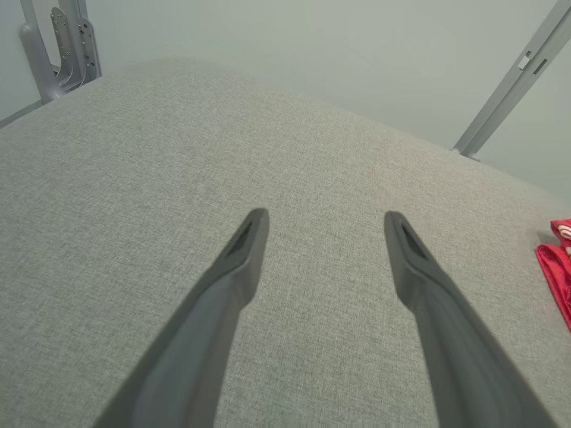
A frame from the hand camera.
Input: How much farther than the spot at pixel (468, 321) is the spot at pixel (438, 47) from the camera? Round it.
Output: 48 cm
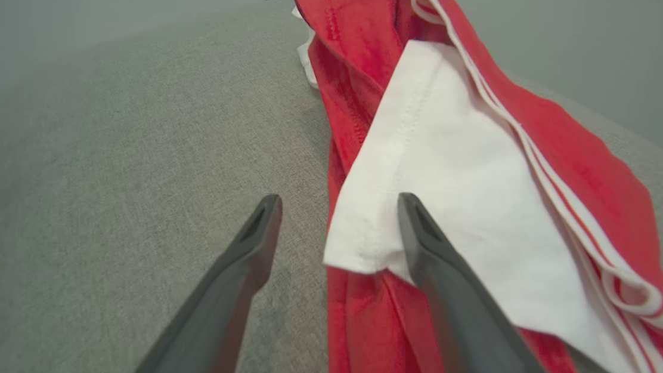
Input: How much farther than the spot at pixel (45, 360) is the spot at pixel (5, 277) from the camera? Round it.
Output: 2 cm
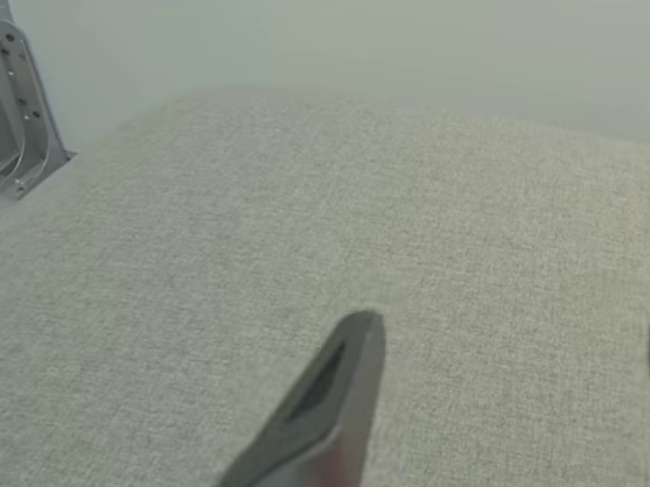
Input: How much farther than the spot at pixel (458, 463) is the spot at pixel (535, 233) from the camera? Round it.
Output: 9 cm
